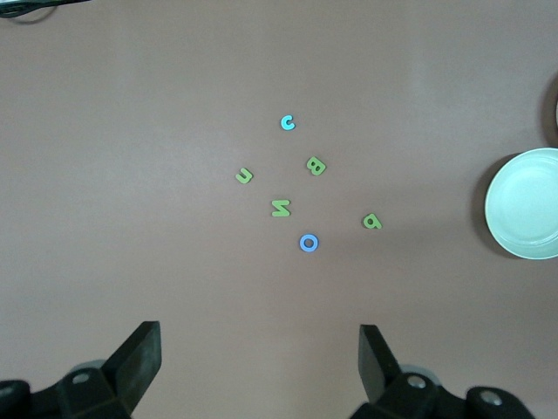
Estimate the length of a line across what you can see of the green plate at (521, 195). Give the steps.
Actual span ≈ 18.4 cm
Edges: (521, 154), (521, 257)
Span in the image = 257 − 154 = 103 px
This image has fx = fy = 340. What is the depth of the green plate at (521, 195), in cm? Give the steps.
Distance from the camera = focal length × actual span ÷ span in the image = 340 × 18.4 ÷ 103 = 60.7 cm
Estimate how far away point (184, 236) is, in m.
0.634
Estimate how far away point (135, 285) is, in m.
0.645
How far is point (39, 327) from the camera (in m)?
0.656
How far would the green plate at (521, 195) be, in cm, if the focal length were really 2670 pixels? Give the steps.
Distance from the camera = focal length × actual span ÷ span in the image = 2670 × 18.4 ÷ 103 = 477.0 cm
